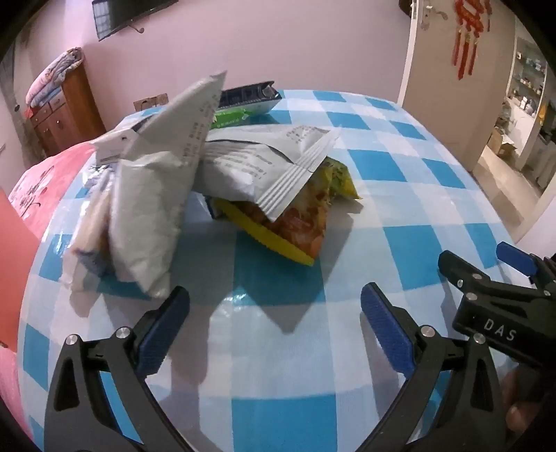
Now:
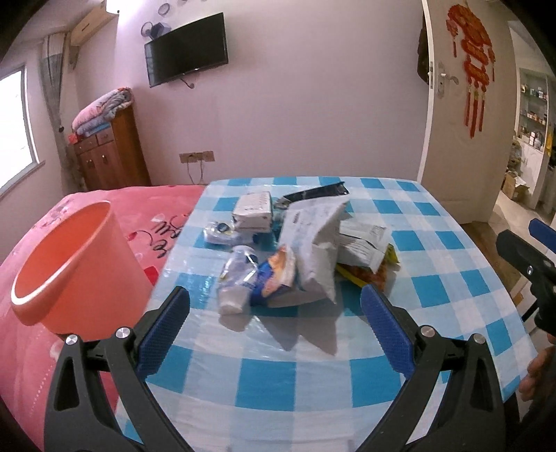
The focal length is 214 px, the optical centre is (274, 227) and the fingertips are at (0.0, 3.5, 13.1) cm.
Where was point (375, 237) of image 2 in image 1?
[297, 143]
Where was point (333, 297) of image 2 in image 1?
[153, 276]
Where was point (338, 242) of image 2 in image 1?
[201, 152]
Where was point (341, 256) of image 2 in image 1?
[207, 180]
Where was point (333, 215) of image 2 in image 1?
[179, 100]
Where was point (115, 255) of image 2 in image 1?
out of view
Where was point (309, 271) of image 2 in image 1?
[111, 220]
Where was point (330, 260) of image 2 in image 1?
[159, 191]
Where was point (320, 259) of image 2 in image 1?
[128, 190]
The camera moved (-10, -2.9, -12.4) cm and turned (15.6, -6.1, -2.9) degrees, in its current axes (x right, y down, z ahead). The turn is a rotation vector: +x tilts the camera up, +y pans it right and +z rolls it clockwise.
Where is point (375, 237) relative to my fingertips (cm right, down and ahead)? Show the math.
Same point in image 1: (297, 143)
Lens distortion: too large to triangulate
Estimated depth: about 25.1 cm
Right of the camera: about 12.9 cm
Down from the camera: about 1.3 cm
Offset = (right, down, depth) - fingertips = (12.9, 1.3, 25.1) - (0.0, 3.5, 13.1) = (12.9, -2.2, 12.0) cm
Between the fingers? no
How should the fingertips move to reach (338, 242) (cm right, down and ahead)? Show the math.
Same point in image 1: (201, 152)
Lens distortion: small
Without the rotation = (201, 152) rotated by (-15.6, 6.1, 2.9) degrees = (231, 212)
Parallax in x = 231 - 338 = -107 px
Pixels from centre = 231 - 274 = -43 px
Depth = (focal length * move right - pixels from centre * move ahead) / parallax = (214 * (-10) - (-43) * (-12.4)) / (-107) = (-2140 - 533.2) / (-107) = -2673.2 / (-107) = 25.0 cm
Right of the camera: about 7.8 cm
Down from the camera: about 1.9 cm
Offset = (right, down, depth) - fingertips = (7.8, 1.9, 25.0) - (0.0, 3.5, 13.1) = (7.8, -1.6, 11.9) cm
Between the fingers? no
